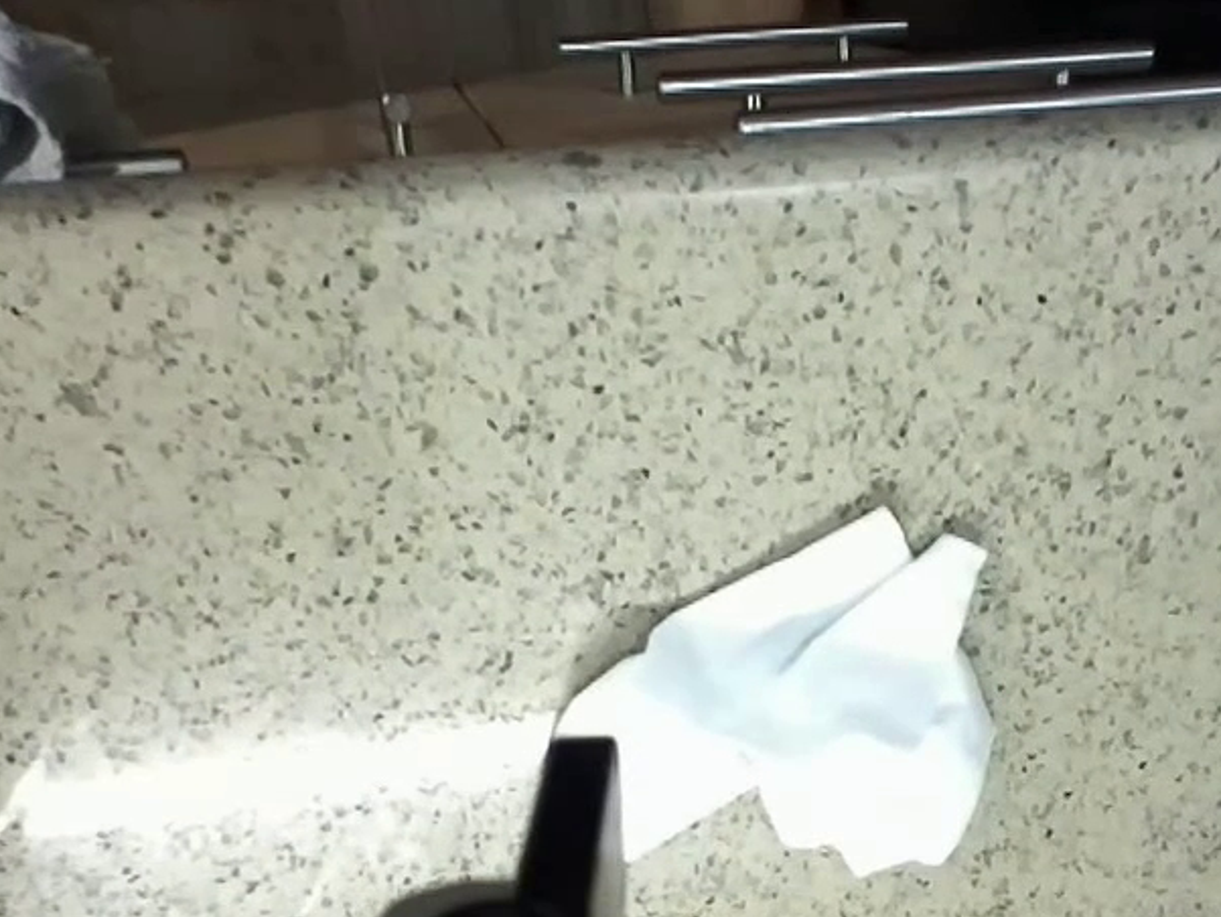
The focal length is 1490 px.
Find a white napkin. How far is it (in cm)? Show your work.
Pixel: (796, 692)
Edges: (571, 703), (979, 688)
Apparent size = √((979 − 571)² + (703 − 688)²) = 408 px
True size ≈ 12.1 cm
Distance from the camera = focal length × true size ÷ apparent size = 1490 × 12.1 ÷ 408 = 44.2 cm
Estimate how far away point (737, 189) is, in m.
0.377
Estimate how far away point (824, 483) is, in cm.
41.5
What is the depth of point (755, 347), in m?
0.395
